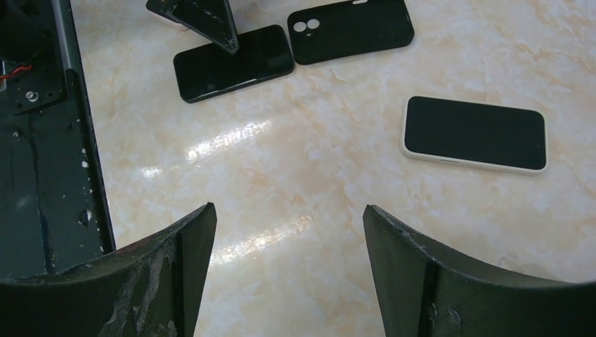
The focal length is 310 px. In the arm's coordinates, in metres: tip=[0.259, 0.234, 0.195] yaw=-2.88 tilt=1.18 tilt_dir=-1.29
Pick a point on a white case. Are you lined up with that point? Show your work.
White case: pixel (474, 133)
Going straight down, the gripper lands at: (303, 242)
Offset right in the picture ≈ 0.187 m
Offset up in the picture ≈ 0.112 m
Picture right, in the arm's axes = (cos(yaw), sin(yaw)) = (cos(-2.88), sin(-2.88)) = (-0.966, -0.259)
Picture up, in the arm's axes = (-sin(yaw), cos(yaw)) = (0.259, -0.966)
Move = offset right × picture right + offset up × picture up = 0.187 × (-0.966, -0.259) + 0.112 × (0.259, -0.966) = (-0.152, -0.157) m
Goal = tip + move = (0.259, 0.234) + (-0.152, -0.157) = (0.107, 0.077) m
Length of the move = √((-0.152)² + (-0.157)²) = 0.219 m
Lined up (within 0.02 m)? 0.219 ≥ 0.02, so no
